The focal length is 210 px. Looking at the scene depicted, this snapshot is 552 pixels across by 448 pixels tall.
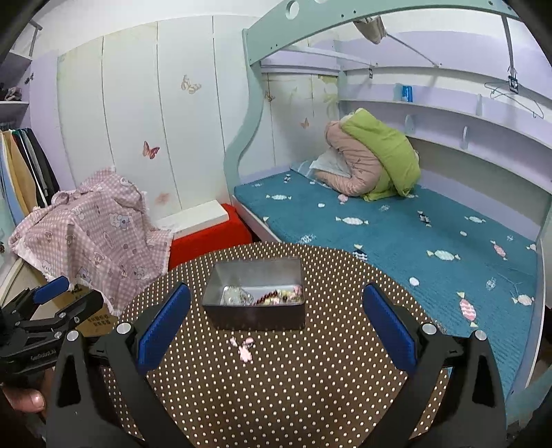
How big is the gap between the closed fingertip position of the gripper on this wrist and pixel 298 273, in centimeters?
23.0

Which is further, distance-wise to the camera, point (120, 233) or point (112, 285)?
point (120, 233)

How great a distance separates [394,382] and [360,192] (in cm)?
116.8

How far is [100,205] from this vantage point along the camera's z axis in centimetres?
74.9

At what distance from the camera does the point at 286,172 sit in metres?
1.74

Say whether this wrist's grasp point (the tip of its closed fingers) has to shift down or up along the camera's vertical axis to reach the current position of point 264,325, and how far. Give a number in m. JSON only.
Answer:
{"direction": "down", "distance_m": 0.111}

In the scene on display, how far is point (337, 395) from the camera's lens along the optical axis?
0.19 metres

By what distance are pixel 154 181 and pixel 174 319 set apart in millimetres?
1485

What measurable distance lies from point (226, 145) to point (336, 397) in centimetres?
154.1

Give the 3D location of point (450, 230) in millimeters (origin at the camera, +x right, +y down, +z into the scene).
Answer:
(939, 33, 862)

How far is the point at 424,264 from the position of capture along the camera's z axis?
2.341 feet

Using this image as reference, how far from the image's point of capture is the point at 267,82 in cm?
135.6

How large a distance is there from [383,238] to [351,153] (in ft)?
1.96

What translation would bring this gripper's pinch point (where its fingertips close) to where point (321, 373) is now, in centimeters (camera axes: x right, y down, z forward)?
(6.0, 16.0, 9.7)

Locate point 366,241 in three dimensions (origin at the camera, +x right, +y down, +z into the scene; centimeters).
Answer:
(41.0, 7.8, 90.3)

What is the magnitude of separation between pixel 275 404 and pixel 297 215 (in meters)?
1.02

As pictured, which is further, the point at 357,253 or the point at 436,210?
the point at 436,210

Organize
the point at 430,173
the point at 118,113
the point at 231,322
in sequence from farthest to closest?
the point at 430,173 > the point at 118,113 > the point at 231,322

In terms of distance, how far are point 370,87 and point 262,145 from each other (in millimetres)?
1066

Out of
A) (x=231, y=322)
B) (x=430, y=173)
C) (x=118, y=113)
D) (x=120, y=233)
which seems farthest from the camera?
(x=430, y=173)

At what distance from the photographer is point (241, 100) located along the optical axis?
134.1 centimetres

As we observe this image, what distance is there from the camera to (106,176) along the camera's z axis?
950 mm

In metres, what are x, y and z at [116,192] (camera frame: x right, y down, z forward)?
(-0.864, -0.171, 0.909)

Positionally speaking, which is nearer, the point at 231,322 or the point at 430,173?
the point at 231,322

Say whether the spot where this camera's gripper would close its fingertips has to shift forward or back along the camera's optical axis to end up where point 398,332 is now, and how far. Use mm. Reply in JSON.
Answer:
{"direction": "back", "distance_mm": 63}

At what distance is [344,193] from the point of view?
4.294 ft

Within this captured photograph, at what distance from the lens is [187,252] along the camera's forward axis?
1.24 meters
